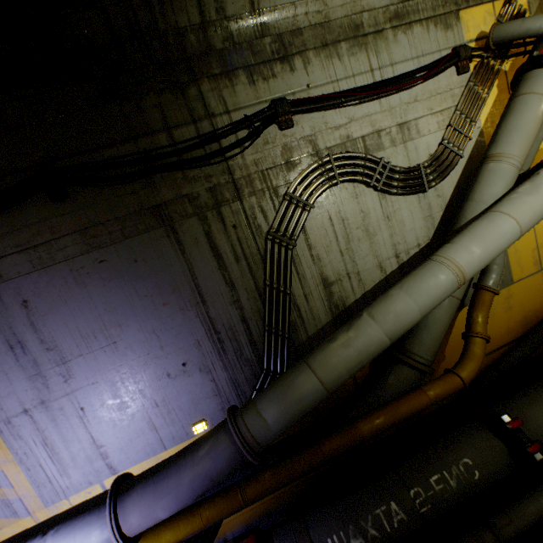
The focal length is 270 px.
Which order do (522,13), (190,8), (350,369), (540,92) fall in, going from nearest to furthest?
(350,369)
(190,8)
(540,92)
(522,13)

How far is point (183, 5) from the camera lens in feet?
10.2

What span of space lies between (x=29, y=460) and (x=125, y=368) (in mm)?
1653

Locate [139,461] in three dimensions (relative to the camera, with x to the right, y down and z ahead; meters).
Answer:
(-1.86, 2.68, 3.83)

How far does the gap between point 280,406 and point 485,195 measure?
3.91 meters

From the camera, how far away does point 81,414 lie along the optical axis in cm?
360

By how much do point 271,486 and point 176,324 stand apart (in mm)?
2249

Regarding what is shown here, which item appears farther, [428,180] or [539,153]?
[539,153]

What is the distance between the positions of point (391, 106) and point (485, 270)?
2.80 metres

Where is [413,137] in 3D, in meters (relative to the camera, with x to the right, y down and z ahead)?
(2.19, -2.07, 4.18)

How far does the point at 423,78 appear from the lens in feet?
13.1

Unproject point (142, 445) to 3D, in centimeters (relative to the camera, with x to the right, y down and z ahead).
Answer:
(-180, 244, 381)

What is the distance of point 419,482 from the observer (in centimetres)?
349

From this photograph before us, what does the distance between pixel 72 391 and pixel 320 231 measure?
400 centimetres

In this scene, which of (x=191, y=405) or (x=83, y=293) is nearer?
(x=83, y=293)

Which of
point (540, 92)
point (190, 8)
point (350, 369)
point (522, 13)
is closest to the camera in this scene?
point (350, 369)

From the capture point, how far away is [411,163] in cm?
421

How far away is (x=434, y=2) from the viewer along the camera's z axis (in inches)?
158

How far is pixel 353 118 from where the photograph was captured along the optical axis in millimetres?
3947

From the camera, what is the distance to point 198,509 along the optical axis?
301 centimetres

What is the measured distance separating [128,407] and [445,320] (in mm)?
4528

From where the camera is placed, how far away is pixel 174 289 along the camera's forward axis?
12.1 feet

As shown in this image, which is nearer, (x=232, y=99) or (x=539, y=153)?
(x=232, y=99)
